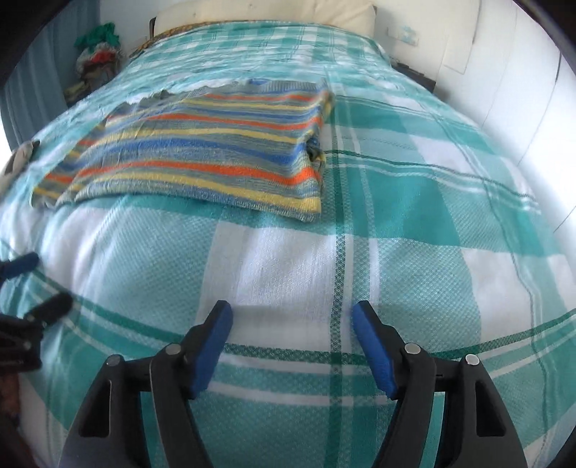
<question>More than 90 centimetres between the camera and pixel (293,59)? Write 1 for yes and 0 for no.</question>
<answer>0</answer>
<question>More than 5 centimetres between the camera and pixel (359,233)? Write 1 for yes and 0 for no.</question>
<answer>1</answer>
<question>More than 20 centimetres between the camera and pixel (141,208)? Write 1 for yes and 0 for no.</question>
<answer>0</answer>
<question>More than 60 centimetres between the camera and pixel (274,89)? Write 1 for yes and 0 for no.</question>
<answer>0</answer>
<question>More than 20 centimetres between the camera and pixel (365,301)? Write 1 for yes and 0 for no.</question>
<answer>0</answer>
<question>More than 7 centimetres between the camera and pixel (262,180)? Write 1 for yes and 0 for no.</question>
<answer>1</answer>
